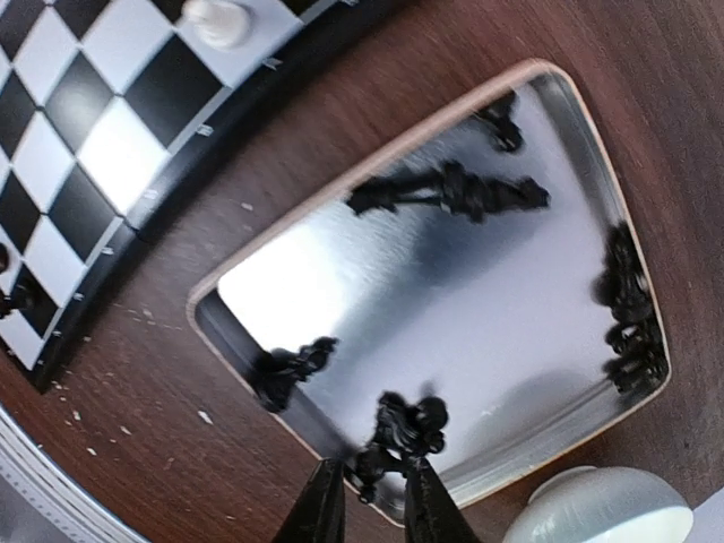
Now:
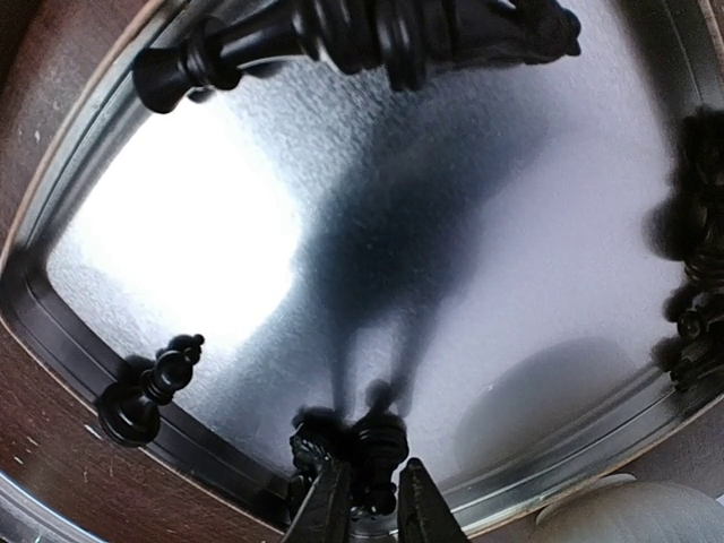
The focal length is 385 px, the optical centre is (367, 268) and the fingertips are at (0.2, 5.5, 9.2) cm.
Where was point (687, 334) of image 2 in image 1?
[619, 352]
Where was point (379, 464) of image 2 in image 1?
[431, 427]
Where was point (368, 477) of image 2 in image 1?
[426, 433]
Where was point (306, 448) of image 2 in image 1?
[388, 414]
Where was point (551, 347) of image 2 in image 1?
[538, 370]
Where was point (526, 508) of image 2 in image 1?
[522, 474]
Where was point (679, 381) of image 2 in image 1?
[620, 386]
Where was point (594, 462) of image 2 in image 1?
[567, 441]
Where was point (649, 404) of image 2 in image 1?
[602, 404]
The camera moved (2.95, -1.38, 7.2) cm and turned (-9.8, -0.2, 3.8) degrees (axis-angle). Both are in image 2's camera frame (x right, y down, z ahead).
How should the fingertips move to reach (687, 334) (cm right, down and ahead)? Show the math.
Match in image 1: (619, 352)
Lens distortion: too large to triangulate
Depth by eye ≈ 8.1 cm
Right of the camera ≈ 9.0 cm
Down from the camera ≈ 1.9 cm
Offset = (right, down, depth) - fingertips = (9.0, 1.9, 8.1) - (0.2, 5.5, 9.2) = (8.8, -3.6, -1.1) cm
Between the fingers? no
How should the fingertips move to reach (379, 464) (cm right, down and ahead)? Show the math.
Match in image 1: (431, 427)
Lens distortion: large, but it mostly cancels out here
Corrected for the turn = (431, 427) rotated by (9.8, 0.2, -3.8) degrees = (437, 350)
Shift in y = 350 - 464 = -114 px
Pixels from centre = 350 - 268 = 82 px
Depth = (focal length · move down - pixels from centre · move ahead) / shift = (385 · (-1.38) - 82 · 7.2) / (-114) = (-531.3 - 590.4) / (-114) = -1121.7 / (-114) = 9.8 cm
Right of the camera ≈ 0.3 cm
Down from the camera ≈ 5.5 cm
Offset = (right, down, depth) - fingertips = (0.3, 5.5, 9.8) - (0.2, 5.5, 9.2) = (0.1, 0.0, 0.6) cm
Between the fingers? maybe
